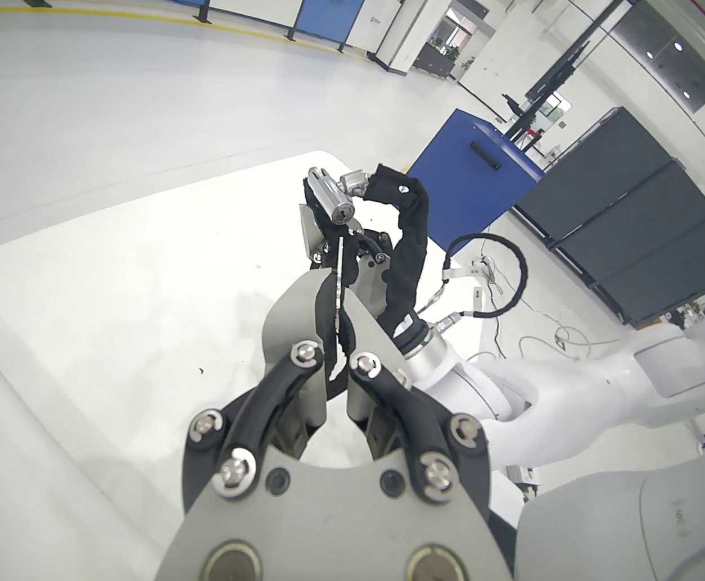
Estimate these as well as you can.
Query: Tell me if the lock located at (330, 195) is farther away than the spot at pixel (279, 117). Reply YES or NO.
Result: NO
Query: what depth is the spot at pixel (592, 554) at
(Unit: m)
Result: The spot at pixel (592, 554) sits about 0.283 metres away.
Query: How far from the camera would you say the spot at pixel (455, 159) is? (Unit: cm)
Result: That's 105.2 centimetres.
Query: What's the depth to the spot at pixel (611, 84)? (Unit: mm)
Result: It's about 4055 millimetres away.
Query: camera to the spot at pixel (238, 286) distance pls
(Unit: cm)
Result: Approximately 35.8 centimetres.
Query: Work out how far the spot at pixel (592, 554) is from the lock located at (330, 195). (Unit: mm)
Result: 489 millimetres
